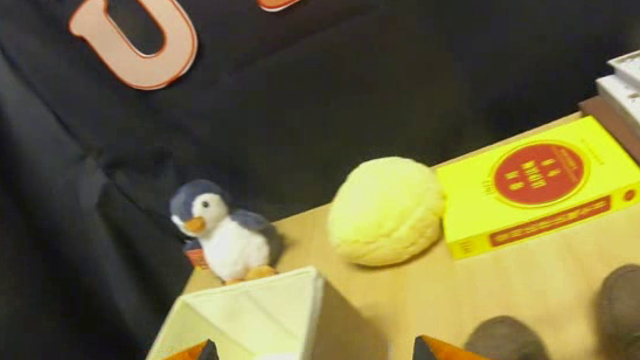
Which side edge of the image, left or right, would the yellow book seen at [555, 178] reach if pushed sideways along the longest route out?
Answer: Left.
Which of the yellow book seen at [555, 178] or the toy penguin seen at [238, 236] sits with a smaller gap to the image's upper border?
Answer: The yellow book.
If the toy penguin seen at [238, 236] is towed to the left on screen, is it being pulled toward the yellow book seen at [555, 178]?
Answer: No.
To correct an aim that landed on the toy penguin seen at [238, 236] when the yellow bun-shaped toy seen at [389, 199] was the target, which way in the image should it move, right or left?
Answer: Right.
